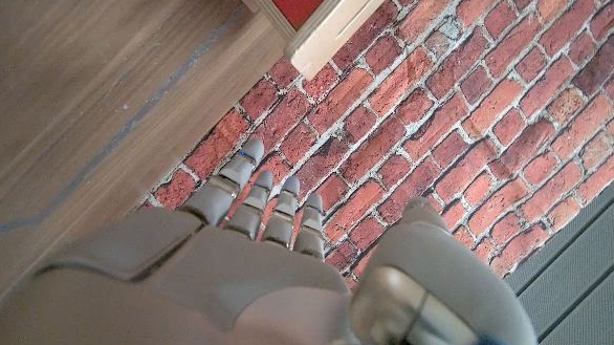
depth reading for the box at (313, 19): 163 mm
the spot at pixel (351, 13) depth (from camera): 200 mm
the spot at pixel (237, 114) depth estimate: 547 mm
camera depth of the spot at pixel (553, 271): 1278 mm
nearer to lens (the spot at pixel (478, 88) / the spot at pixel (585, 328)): the spot at pixel (478, 88)
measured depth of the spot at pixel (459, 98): 601 mm
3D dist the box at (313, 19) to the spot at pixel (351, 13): 55 mm
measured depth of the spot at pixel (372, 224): 612 mm
